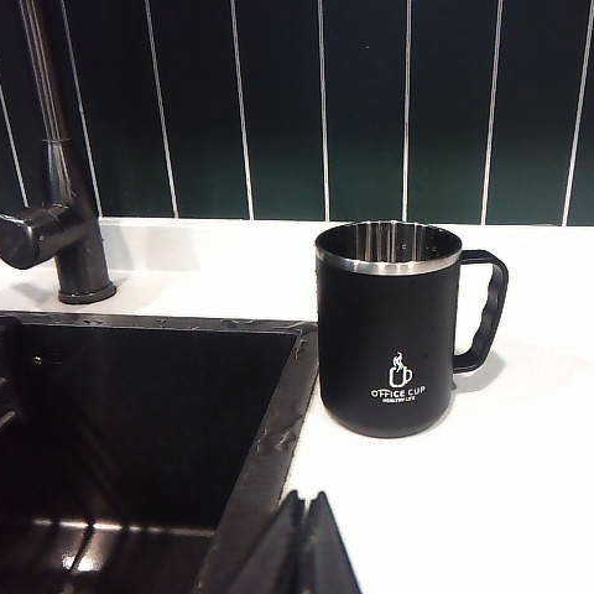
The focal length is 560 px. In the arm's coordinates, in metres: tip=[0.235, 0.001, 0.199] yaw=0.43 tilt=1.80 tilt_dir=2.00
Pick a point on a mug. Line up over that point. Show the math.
Mug: pixel (390, 332)
Going straight down, the gripper lands: below the picture
Error right in the picture ≈ 0.018 m
Error up in the picture ≈ 0.198 m
Picture right, in the arm's axes = (cos(yaw), sin(yaw)) = (cos(0.43), sin(0.43)) = (0.909, 0.417)
Picture up, in the arm's axes = (-sin(yaw), cos(yaw)) = (-0.417, 0.909)
Move = error right × picture right + error up × picture up = 0.018 × (0.909, 0.417) + 0.198 × (-0.417, 0.909) = (-0.066, 0.187) m
New position = tip + move = (0.235, 0.001) + (-0.066, 0.187) = (0.169, 0.188) m
Length of the move = √((-0.066)² + 0.187²) = 0.198 m
Already lined up (within 0.02 m)? 0.198 ≥ 0.02, so no
